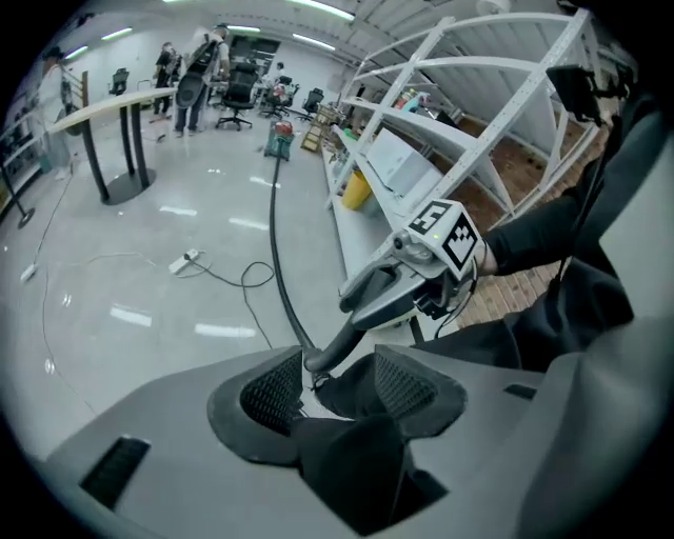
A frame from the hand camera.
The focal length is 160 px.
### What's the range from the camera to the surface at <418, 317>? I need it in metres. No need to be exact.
Around 1.13 m.

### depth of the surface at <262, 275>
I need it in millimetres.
Close to 911 mm.

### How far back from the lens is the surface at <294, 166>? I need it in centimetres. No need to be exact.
It's roughly 188 cm from the lens.

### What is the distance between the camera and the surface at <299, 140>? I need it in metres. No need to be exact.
It's 2.69 m away.

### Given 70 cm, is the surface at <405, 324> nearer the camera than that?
Nope

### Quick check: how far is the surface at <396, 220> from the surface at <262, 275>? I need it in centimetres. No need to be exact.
roughly 80 cm

